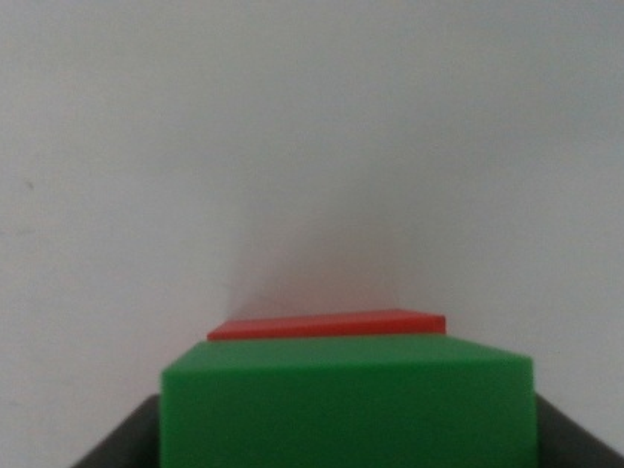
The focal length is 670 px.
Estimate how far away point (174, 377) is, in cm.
9.6
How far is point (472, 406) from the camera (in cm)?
9.7
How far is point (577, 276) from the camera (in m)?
0.195
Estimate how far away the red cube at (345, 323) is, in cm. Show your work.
True size ≈ 6.3 cm
Edge pixels: (216, 329), (445, 320)
Size in pixels = √((445 − 216)² + (329 − 320)²) = 229 px
Distance from the camera = focal length × true size / size in pixels = 670 × 6.3 / 229 = 18.4 cm
